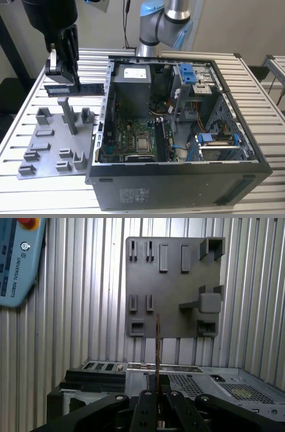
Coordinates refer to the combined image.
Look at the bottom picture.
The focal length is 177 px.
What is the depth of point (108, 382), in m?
0.25
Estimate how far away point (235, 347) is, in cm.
40.3
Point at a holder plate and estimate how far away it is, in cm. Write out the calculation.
Position in the image: (173, 284)
Edges: (175, 237), (175, 337)
Span in the image = 337 - 237 = 100 px
Physical span ~ 21.4 cm
Distance = focal length * physical span / span in the image = 177 * 21.4 / 100 = 37.9 cm
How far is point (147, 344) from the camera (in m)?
0.40
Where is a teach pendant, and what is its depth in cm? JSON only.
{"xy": [18, 258], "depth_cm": 34.1}
